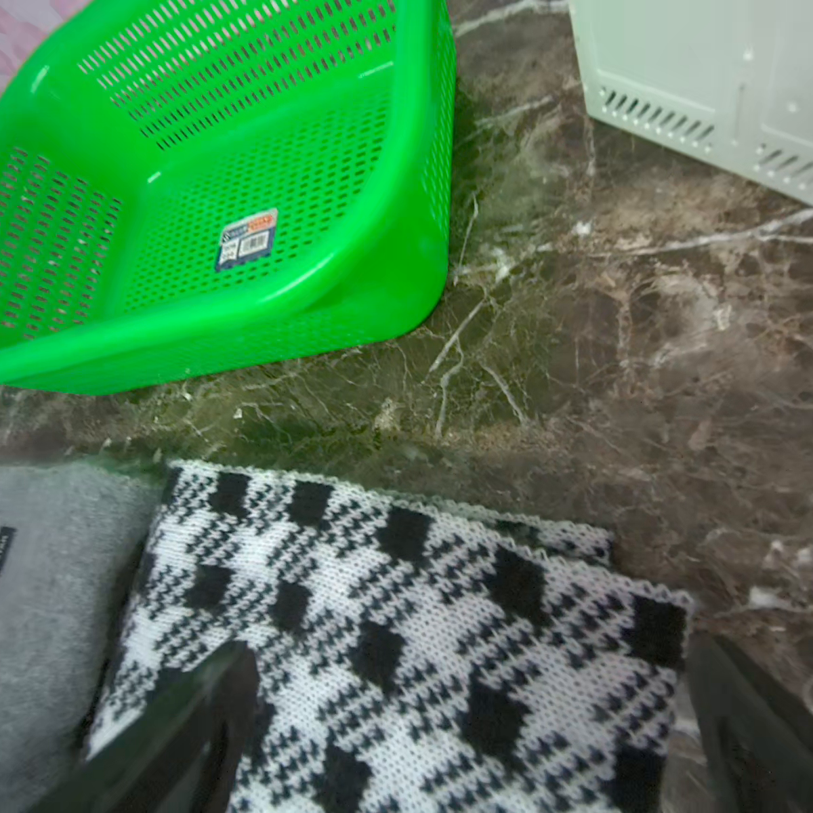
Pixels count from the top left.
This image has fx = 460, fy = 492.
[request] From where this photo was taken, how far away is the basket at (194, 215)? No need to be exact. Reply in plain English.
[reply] Estimated at 36 cm.
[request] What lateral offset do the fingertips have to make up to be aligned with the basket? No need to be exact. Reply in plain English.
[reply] Looks like 22 cm to the left.
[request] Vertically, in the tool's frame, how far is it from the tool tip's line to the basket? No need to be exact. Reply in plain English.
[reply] 5 cm up in the tool frame.
